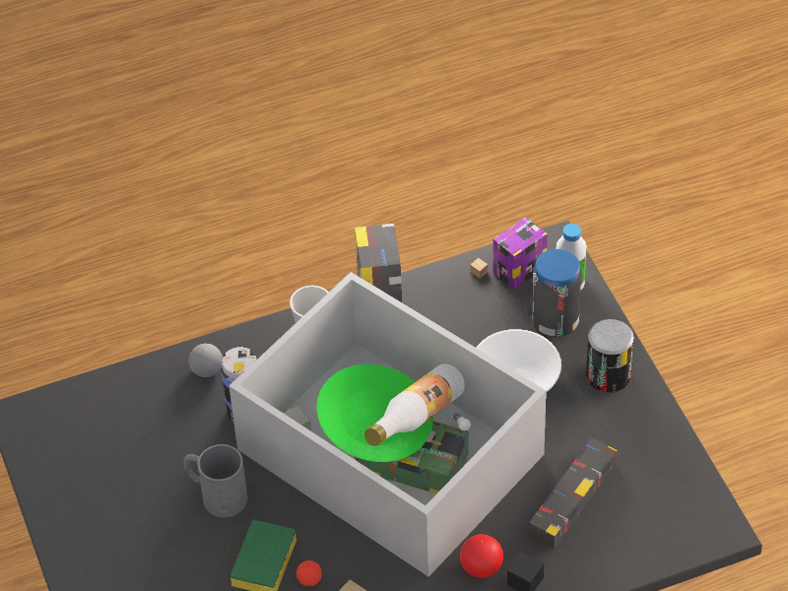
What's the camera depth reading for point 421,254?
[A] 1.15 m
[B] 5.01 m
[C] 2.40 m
B
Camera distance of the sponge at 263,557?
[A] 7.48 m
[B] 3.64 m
B
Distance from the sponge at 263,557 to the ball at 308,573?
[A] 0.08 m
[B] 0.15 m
A
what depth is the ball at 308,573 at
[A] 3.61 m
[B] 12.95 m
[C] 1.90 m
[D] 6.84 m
A
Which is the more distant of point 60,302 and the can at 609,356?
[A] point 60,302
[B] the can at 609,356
A
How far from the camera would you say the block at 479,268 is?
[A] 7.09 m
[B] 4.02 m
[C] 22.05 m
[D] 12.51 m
B
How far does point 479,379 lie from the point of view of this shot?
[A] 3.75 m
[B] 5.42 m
A
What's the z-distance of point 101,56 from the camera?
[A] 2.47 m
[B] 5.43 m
B
